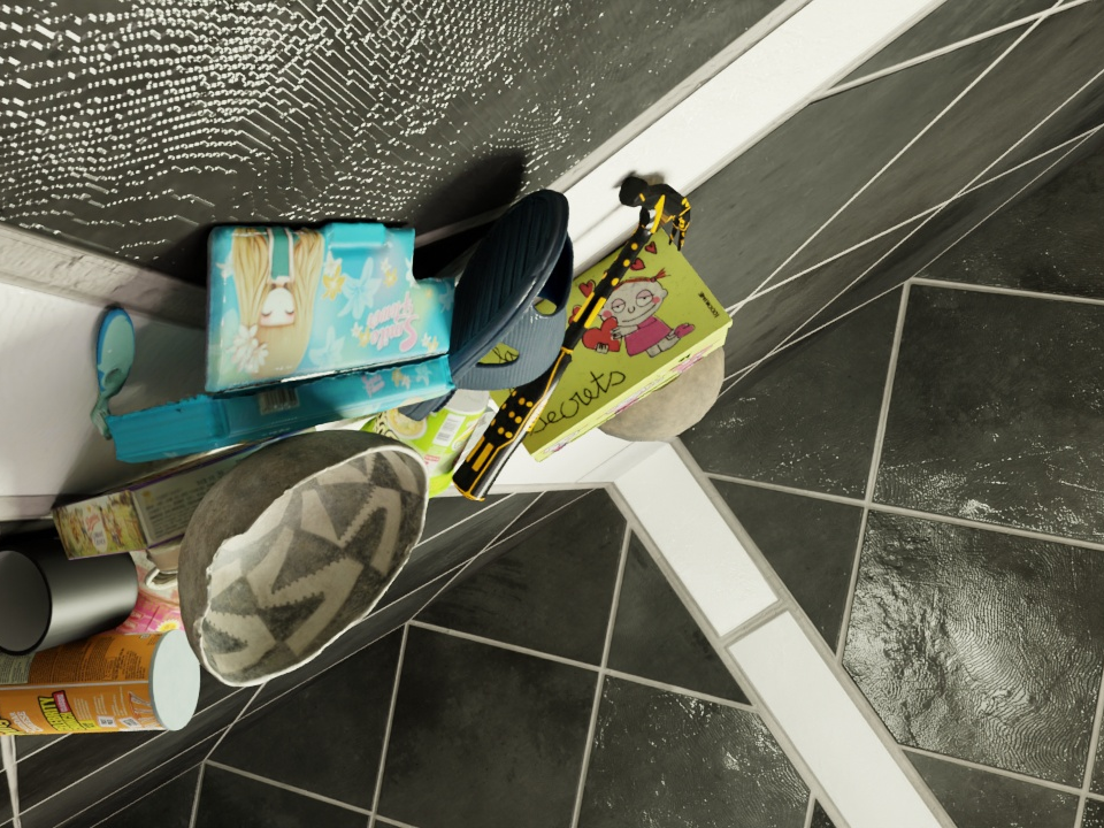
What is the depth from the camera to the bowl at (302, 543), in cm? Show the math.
Edge pixels: (188, 640), (421, 456)
Physical size across the line of sight: about 18.2 cm
Size in the image = sqrt((421 - 188)^2 + (640 - 456)^2) = 297 px
Focal length: about 1060 px
Depth = focal length * physical size / size in the image = 1060 * 18.2 / 297 = 65.0 cm
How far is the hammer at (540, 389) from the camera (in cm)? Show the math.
Edge pixels: (662, 183), (481, 499)
Physical size across the line of sight: about 31.4 cm
Size in the image = sqrt((662 - 481)^2 + (499 - 183)^2) = 364 px
Depth = focal length * physical size / size in the image = 1060 * 31.4 / 364 = 91.4 cm
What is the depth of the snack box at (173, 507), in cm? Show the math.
Edge pixels: (51, 517), (272, 442)
Physical size across the line of sight: about 16.2 cm
Size in the image = sqrt((272 - 51)^2 + (517 - 442)^2) = 233 px
Depth = focal length * physical size / size in the image = 1060 * 16.2 / 233 = 73.7 cm
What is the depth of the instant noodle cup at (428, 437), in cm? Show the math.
Edge pixels: (361, 428), (496, 408)
Physical size across the line of sight: about 12.3 cm
Size in the image = sqrt((496 - 361)^2 + (428 - 408)^2) = 136 px
Depth = focal length * physical size / size in the image = 1060 * 12.3 / 136 = 95.9 cm
